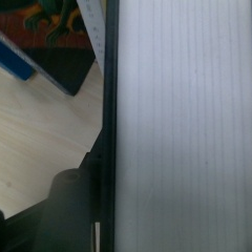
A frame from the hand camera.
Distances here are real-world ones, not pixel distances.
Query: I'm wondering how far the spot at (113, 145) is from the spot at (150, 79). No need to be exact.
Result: 2 cm.
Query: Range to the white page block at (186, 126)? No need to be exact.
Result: 6 cm.
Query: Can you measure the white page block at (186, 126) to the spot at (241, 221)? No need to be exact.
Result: 3 cm.
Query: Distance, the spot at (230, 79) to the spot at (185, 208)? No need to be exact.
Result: 4 cm.
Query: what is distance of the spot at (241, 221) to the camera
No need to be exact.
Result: 6 cm.
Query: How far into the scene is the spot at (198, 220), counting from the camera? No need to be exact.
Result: 6 cm.
